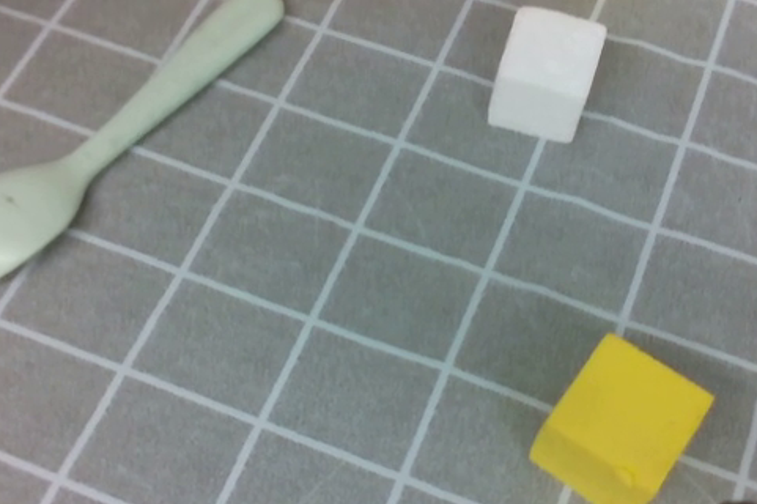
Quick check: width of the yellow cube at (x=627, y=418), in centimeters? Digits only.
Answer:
3.4
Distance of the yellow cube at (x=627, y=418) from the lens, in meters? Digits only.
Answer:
0.264
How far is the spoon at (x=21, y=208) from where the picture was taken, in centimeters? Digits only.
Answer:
31.2
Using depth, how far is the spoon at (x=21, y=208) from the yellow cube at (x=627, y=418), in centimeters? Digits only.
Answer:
20.2
